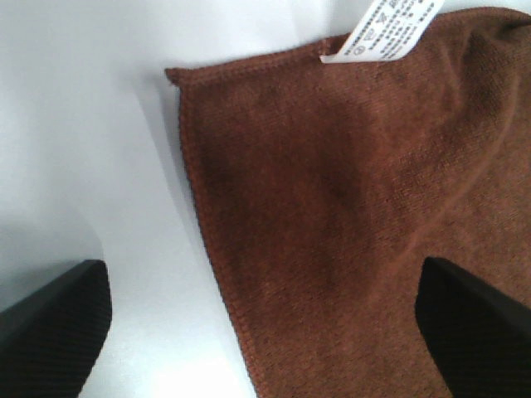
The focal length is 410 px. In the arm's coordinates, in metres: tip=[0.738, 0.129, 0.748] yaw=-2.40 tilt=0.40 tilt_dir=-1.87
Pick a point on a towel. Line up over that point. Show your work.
Towel: at (348, 208)
Spot straight below the gripper: (241, 263)
Gap right in the picture: about 0.043 m
Gap up in the picture: about 0.016 m
Picture right, in the arm's axes = (cos(yaw), sin(yaw)) = (cos(-2.40), sin(-2.40)) = (-0.737, -0.675)
Picture up, in the arm's axes = (-sin(yaw), cos(yaw)) = (0.675, -0.737)
Move = gap right * picture right + gap up * picture up = 0.043 * (-0.737, -0.675) + 0.016 * (0.675, -0.737) = (-0.021, -0.041) m
Goal = tip + move = (0.738, 0.129) + (-0.021, -0.041) = (0.717, 0.088) m
Length of the move = sqrt((-0.021)^2 + (-0.041)^2) = 0.046 m
Lined up before moving (within 0.02 m)? 0.046 >= 0.02, so no
